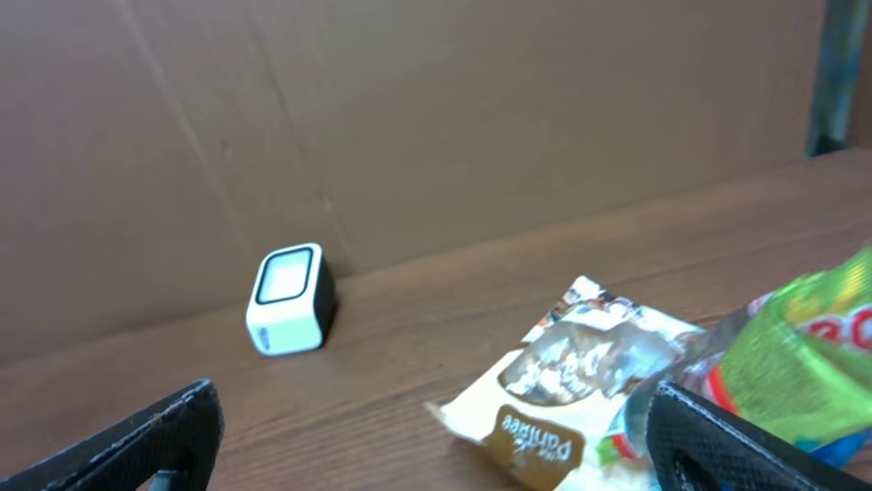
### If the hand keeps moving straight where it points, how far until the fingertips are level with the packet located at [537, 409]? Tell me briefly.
Still 18.2 cm.

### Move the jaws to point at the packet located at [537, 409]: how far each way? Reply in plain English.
Needs 7.9 cm to the right and 18.3 cm down to point at the packet located at [537, 409].

